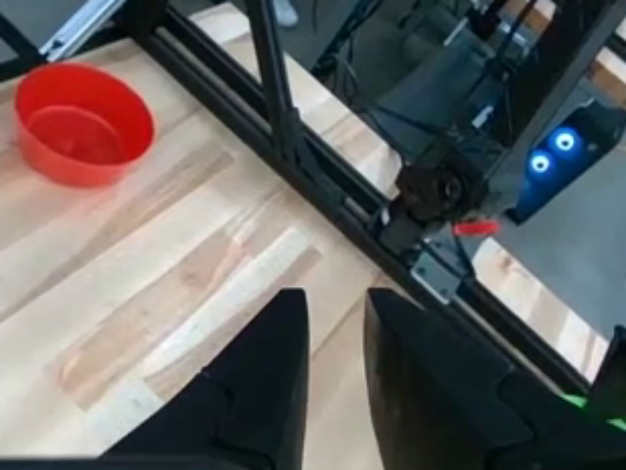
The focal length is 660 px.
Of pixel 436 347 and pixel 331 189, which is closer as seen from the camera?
pixel 436 347

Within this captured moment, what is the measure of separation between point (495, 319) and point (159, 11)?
491mm

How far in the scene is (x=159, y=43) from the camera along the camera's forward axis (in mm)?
711

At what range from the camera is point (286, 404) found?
70 mm

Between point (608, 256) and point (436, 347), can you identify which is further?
point (608, 256)

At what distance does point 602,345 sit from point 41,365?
0.65 m

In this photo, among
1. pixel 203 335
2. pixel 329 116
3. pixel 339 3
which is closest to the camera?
pixel 203 335

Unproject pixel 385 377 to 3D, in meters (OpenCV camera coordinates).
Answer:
(0.010, 0.019, 0.090)

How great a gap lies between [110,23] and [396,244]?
0.39 metres

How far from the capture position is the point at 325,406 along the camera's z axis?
0.56 metres

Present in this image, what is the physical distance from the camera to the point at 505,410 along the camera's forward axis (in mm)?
67

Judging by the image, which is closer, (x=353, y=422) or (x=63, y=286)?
(x=63, y=286)

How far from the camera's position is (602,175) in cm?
317.8

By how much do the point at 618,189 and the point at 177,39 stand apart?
2.92 metres

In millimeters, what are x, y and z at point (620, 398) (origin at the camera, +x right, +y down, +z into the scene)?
(236, 125, 515)

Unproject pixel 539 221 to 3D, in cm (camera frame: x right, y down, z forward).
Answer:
(89.7, -5.4, 264.5)

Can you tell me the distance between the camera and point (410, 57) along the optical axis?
2.65 metres

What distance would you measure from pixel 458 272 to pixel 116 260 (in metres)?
0.36

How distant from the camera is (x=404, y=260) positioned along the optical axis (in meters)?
0.69

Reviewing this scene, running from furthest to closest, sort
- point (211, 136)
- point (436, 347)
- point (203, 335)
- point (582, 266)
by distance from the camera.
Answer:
point (582, 266)
point (211, 136)
point (203, 335)
point (436, 347)

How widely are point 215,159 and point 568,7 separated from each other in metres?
0.35

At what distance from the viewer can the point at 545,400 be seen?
6.9cm

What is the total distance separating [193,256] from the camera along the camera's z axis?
1.912ft
